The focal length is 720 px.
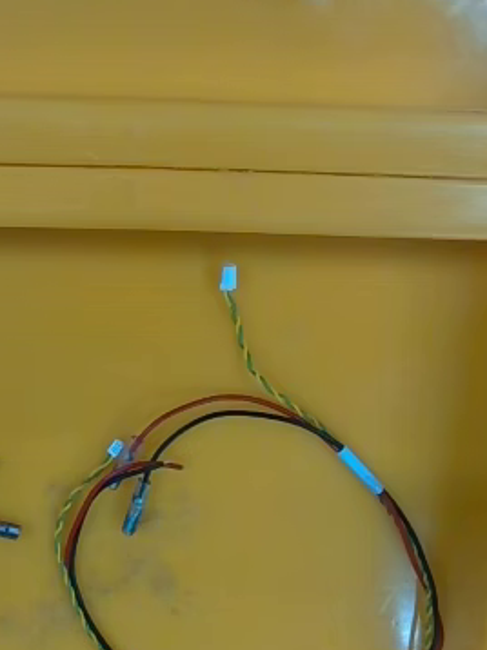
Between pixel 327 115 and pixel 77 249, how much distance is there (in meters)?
0.100

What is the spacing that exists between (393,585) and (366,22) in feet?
0.679

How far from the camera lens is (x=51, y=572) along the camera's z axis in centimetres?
26.7

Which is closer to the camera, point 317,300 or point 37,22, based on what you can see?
point 37,22

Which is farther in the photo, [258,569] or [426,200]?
[258,569]

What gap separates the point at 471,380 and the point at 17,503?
174 mm

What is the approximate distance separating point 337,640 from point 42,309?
0.178m

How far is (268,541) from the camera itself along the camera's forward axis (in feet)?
0.907

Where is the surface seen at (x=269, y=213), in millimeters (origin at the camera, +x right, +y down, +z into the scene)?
(6, -28, 184)

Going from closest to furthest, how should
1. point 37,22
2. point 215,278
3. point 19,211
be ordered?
point 19,211 → point 37,22 → point 215,278

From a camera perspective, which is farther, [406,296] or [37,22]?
[406,296]

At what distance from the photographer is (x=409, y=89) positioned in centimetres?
24.4

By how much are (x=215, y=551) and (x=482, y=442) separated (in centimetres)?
10.9

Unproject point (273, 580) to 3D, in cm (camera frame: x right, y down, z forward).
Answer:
(1.2, 10.0, 28.1)

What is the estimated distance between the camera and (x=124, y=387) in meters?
0.255

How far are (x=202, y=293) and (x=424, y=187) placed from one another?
9.0 cm

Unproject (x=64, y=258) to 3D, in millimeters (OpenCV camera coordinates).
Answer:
(-61, -23, 241)

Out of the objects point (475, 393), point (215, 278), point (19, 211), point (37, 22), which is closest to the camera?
point (19, 211)

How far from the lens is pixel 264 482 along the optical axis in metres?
0.271

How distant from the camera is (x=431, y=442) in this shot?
0.276 meters

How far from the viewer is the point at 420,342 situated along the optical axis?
26.6 centimetres

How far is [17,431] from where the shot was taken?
0.252 meters

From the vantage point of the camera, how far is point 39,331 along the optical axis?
0.806 ft
